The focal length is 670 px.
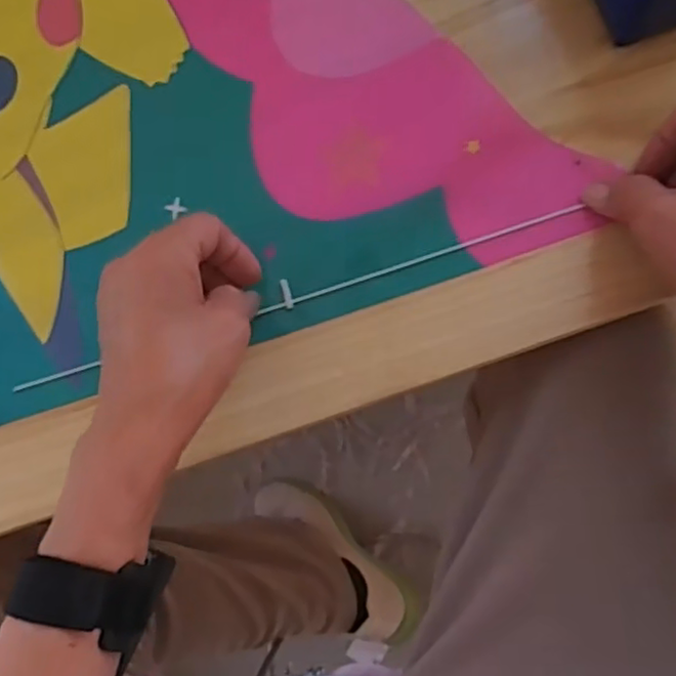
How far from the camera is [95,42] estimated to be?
0.423m

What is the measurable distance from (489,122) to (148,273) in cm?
20.7

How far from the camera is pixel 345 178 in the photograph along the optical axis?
396 mm

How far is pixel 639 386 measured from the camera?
1.230ft

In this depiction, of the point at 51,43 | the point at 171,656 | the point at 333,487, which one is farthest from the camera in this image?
the point at 333,487

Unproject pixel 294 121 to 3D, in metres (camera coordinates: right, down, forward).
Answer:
(-0.026, -0.127, 0.403)

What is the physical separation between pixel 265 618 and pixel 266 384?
351 mm

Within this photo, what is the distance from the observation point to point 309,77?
0.405 m

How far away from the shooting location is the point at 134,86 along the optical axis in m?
0.418

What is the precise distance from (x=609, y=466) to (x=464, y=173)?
0.178m

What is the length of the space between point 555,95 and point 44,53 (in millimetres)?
309

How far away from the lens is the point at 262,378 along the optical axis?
389 mm

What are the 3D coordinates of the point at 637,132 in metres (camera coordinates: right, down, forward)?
(0.164, -0.112, 0.385)

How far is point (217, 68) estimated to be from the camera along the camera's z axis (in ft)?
1.354

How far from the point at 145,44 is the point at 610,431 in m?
0.355

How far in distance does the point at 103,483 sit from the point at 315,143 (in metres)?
0.231

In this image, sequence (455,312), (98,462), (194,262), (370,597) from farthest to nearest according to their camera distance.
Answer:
1. (370,597)
2. (455,312)
3. (194,262)
4. (98,462)

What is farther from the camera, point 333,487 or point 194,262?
point 333,487

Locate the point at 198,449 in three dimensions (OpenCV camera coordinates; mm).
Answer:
(-78, 62, 367)

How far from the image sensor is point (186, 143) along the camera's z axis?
409 mm

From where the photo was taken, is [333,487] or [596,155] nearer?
[596,155]

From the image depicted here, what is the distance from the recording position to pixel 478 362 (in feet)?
1.245
